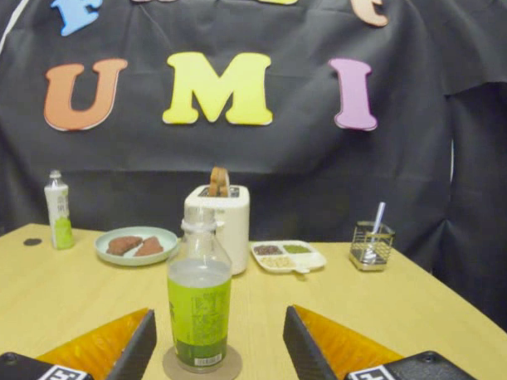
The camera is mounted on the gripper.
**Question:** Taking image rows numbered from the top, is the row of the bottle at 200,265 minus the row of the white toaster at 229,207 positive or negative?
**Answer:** positive

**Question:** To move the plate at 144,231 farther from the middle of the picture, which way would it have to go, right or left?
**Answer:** left

